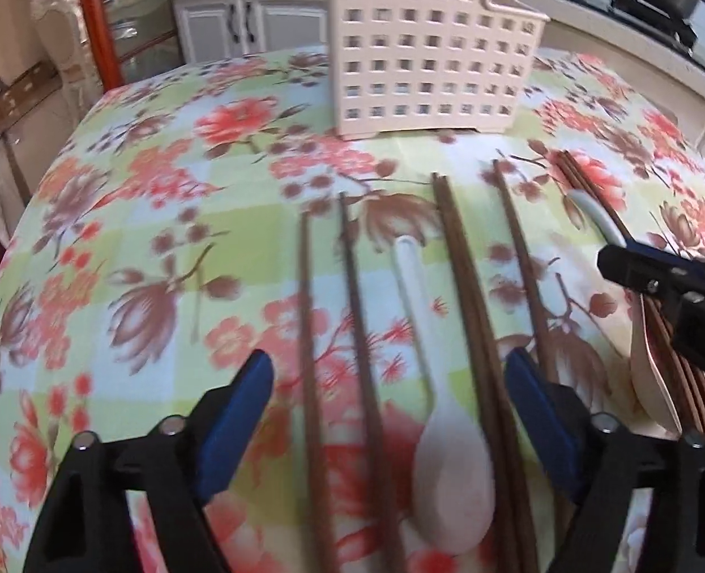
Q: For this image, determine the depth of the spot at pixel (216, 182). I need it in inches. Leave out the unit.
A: 8.7
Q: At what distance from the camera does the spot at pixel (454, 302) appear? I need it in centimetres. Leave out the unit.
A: 16.6
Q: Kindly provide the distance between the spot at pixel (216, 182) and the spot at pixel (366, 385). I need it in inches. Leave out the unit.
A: 6.6
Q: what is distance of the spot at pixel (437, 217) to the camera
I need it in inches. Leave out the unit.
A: 7.7
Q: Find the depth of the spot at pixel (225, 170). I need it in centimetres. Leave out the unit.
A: 22.7
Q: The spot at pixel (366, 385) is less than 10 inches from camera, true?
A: Yep.
